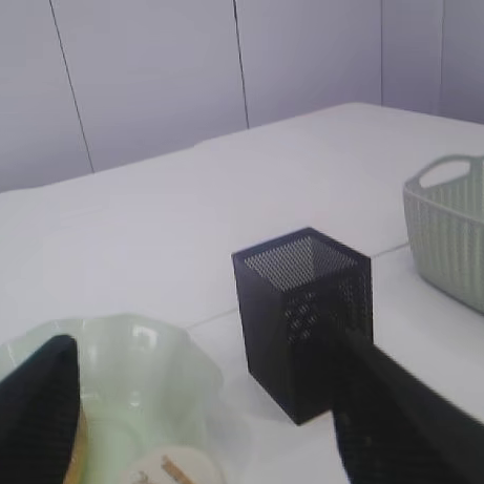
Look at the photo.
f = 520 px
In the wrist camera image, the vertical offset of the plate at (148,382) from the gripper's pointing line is 18.0 cm down.
